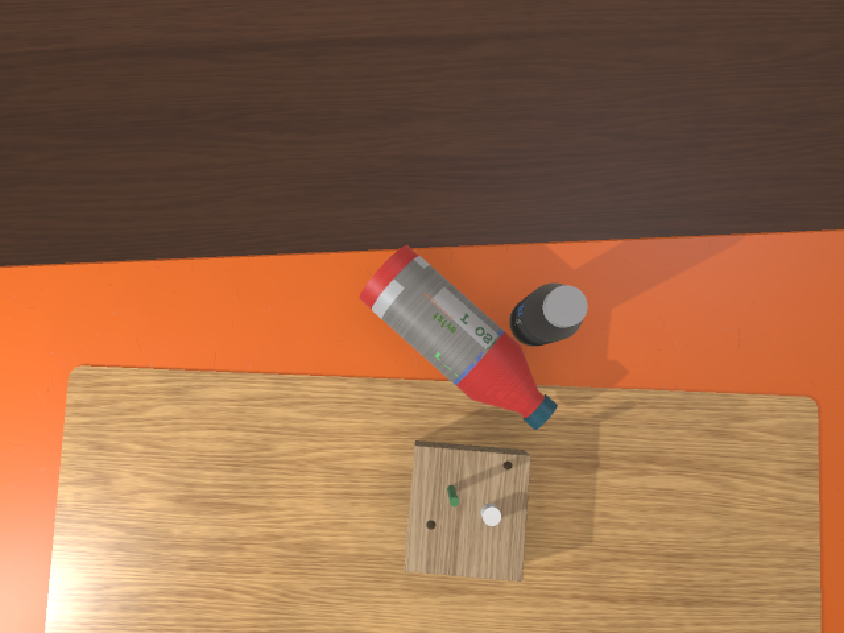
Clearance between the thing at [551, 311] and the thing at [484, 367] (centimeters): 0.7 cm
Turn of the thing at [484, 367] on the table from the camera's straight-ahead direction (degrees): 46 degrees
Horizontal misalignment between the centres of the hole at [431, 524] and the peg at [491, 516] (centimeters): 5.1 cm
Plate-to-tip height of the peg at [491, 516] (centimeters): 1.6 cm
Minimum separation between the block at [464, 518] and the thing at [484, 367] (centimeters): 2.1 cm
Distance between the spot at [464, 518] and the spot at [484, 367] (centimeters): 13.0 cm
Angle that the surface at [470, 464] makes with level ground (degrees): 0 degrees
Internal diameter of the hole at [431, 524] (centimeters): 0.8 cm
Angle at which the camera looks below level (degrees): 85 degrees
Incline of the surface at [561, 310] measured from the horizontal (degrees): 0 degrees
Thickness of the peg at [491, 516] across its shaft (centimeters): 1.5 cm
